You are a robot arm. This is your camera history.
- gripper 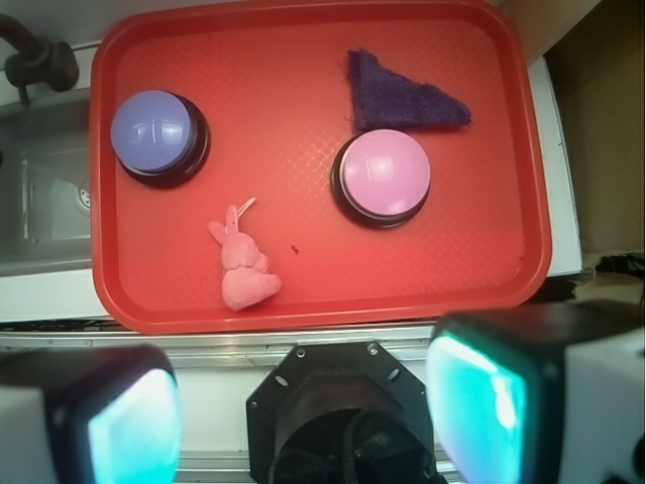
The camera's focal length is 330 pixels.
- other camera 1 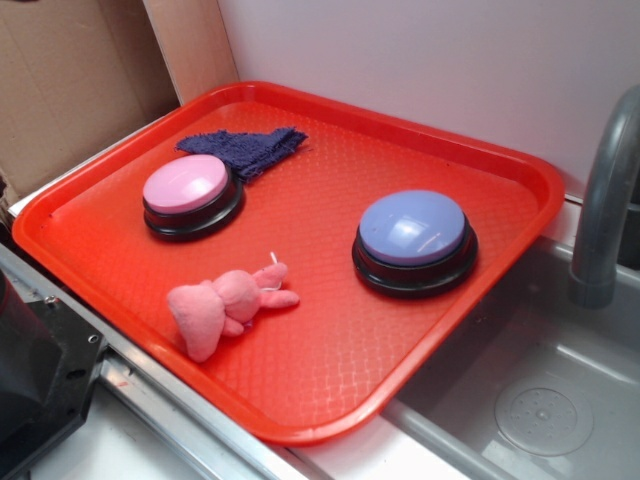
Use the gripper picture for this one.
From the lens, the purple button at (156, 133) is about 30.2 cm away.
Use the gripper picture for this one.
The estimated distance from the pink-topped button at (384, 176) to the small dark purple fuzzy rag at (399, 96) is 9.3 cm.
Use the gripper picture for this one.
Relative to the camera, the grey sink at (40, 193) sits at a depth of 34.1 cm.
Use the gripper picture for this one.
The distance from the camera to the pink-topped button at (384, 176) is 29.7 cm.
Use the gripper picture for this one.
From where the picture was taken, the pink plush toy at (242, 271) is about 29.4 cm away.
